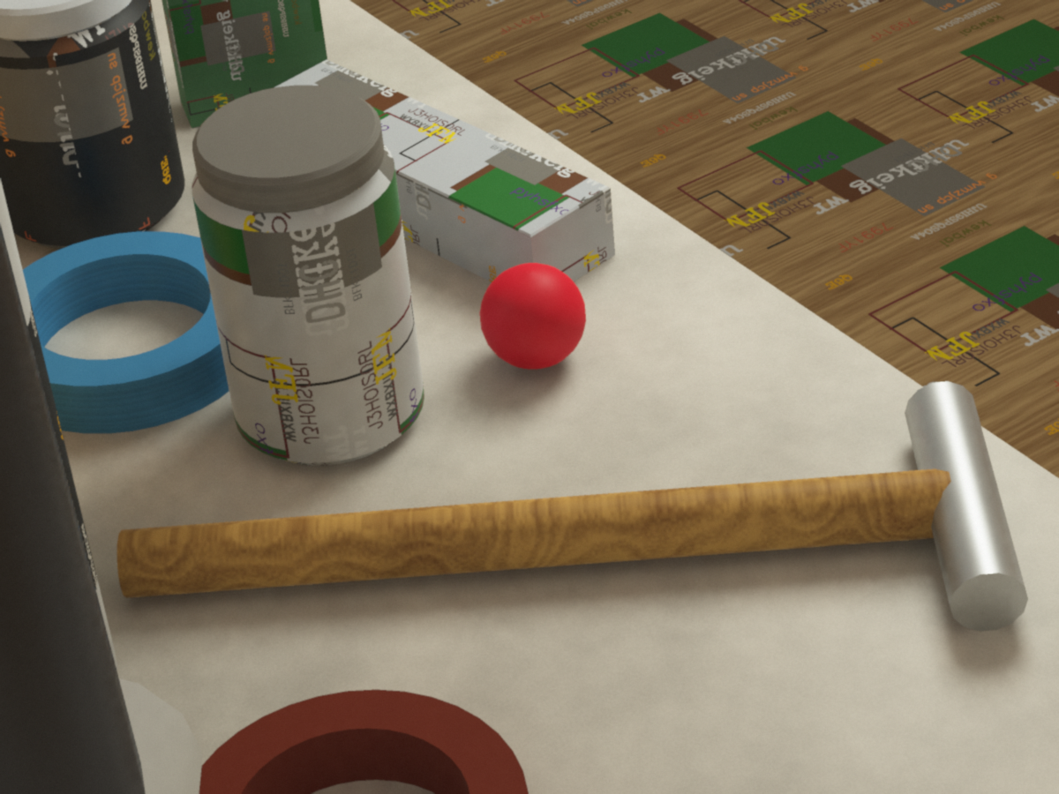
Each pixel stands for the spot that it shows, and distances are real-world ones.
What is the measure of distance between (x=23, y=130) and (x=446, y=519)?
0.977 ft

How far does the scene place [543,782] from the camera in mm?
826

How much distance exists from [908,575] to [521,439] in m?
0.17

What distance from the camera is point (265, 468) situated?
0.97m

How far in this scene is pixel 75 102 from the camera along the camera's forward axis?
1.06 m

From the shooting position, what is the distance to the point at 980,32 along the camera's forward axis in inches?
99.95

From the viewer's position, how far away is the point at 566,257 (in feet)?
3.44

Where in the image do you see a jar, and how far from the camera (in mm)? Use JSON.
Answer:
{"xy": [308, 273], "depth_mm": 911}

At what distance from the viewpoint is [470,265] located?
1.07 metres

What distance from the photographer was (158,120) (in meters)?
1.10

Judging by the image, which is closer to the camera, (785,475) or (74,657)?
(74,657)

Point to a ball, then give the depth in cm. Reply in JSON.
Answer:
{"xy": [532, 316], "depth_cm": 98.3}

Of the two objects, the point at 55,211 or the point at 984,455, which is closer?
the point at 984,455

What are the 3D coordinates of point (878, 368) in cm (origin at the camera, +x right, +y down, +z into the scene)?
(13.9, -1.1, 99.4)

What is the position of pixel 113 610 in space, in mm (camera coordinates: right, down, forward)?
(-152, 78, 913)

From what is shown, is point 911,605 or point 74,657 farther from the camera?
point 911,605

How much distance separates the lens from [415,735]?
0.81m

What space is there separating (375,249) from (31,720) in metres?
0.39

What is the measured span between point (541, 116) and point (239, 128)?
5.136 feet
